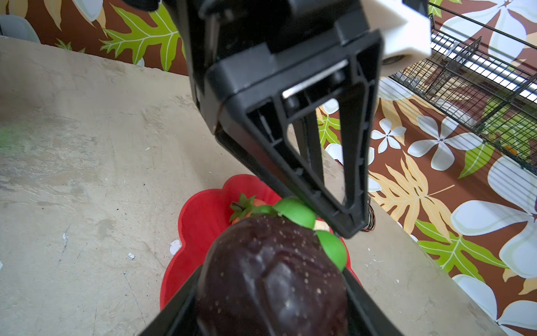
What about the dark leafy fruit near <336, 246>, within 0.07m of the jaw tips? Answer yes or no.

yes

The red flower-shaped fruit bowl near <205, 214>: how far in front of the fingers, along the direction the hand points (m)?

0.13

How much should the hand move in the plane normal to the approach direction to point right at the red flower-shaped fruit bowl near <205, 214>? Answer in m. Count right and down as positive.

-0.08, 0.07

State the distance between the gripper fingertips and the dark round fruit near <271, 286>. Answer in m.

0.04

